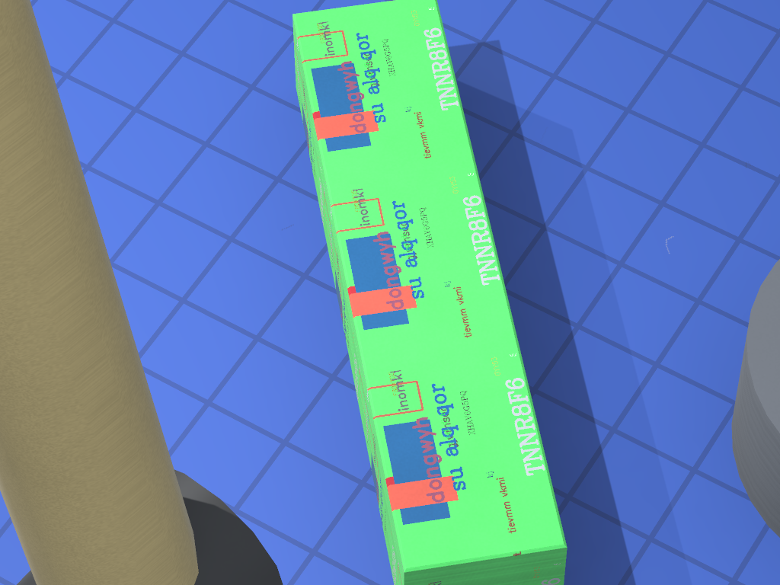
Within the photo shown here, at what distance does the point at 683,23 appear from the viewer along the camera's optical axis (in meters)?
0.979

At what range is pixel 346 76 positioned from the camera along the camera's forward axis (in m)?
0.916

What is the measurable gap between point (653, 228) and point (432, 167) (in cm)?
8.1

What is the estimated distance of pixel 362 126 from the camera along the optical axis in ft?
2.969

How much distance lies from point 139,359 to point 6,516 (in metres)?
0.222

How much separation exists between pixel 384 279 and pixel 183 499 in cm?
18.0

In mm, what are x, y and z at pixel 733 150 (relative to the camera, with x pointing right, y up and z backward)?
(111, 46, -948)

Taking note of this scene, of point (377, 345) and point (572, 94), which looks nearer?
point (377, 345)

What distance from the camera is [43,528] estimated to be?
674 millimetres

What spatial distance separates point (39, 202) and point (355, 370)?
299mm

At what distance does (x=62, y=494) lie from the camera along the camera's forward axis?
0.661 meters

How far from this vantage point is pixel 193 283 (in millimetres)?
919

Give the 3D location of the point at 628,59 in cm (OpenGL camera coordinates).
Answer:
(7.9, 7.8, -97.0)

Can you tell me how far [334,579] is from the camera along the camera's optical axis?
0.859m

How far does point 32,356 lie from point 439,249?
0.271m

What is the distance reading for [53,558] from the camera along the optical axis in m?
0.683

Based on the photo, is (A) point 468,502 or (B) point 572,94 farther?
(B) point 572,94

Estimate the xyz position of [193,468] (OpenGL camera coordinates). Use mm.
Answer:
(-59, -53, -881)

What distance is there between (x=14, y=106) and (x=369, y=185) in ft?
1.062

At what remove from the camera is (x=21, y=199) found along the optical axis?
1.939 ft

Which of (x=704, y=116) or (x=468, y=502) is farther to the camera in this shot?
(x=704, y=116)
